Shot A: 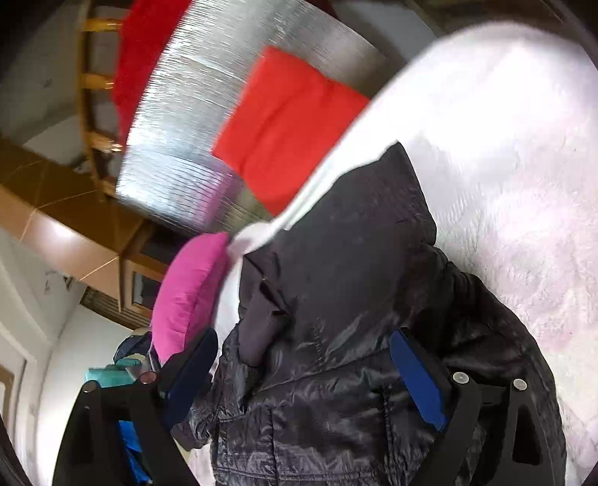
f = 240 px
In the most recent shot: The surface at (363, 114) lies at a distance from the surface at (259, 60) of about 393 mm.
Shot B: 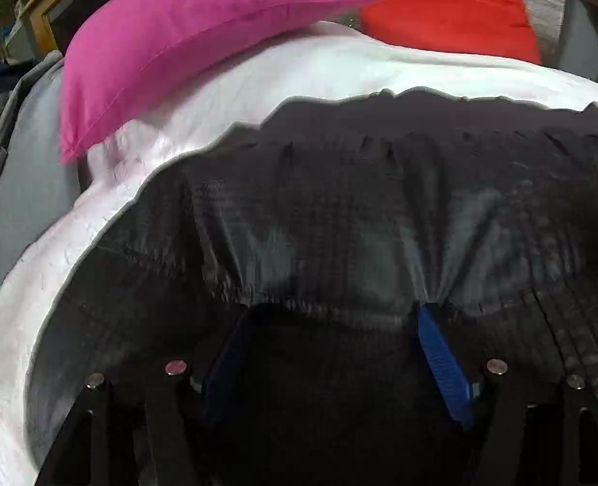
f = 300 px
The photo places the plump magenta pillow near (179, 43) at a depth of 225 mm.
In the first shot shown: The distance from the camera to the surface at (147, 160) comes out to 689 mm.
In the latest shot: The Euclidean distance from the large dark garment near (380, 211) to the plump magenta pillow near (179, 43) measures 260 mm.
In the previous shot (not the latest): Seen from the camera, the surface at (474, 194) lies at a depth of 141 mm.
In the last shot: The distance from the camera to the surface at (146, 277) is 120 mm.
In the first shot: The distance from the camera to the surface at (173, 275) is 461 mm.
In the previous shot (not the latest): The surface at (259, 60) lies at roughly 520 mm from the camera.
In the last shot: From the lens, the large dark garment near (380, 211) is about 119 mm away.
